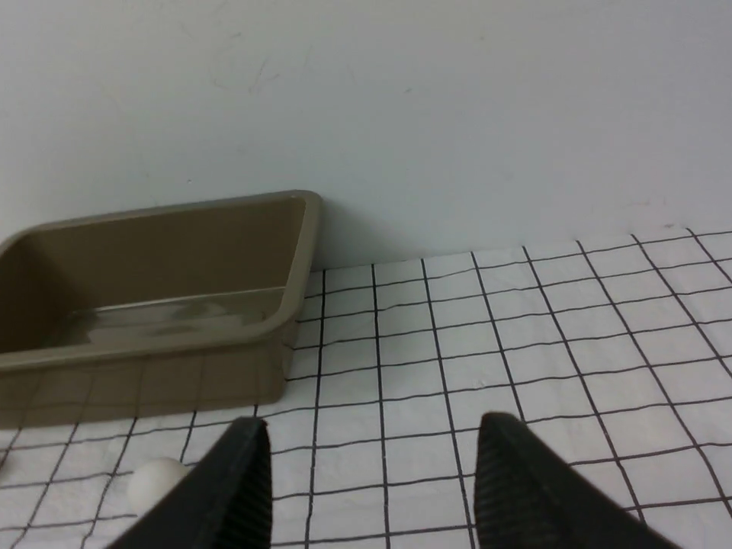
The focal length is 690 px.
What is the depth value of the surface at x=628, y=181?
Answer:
64.2 cm
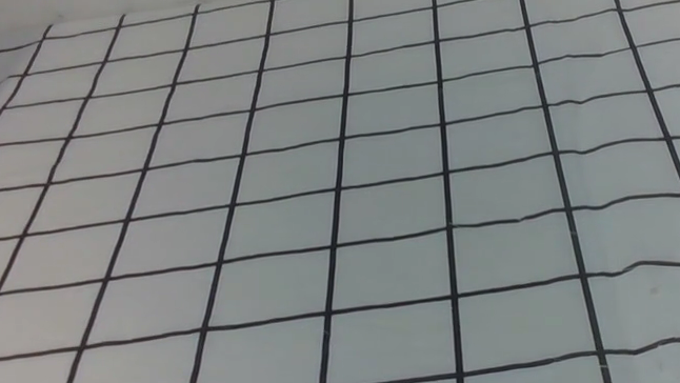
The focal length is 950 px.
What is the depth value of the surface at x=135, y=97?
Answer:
51.1 cm
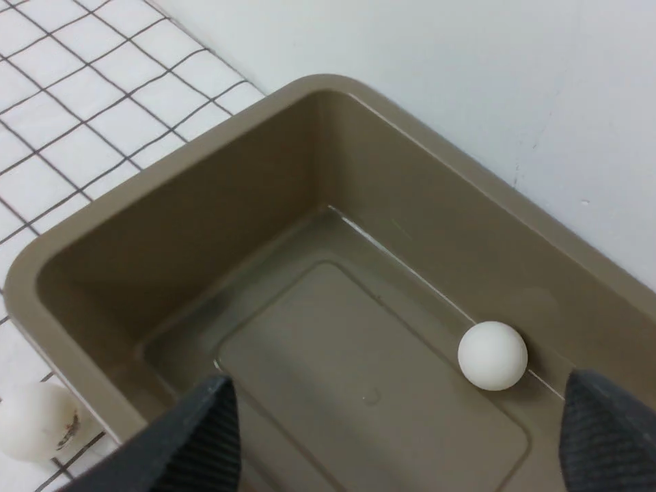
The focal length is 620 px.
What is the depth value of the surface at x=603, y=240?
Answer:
33.4 cm
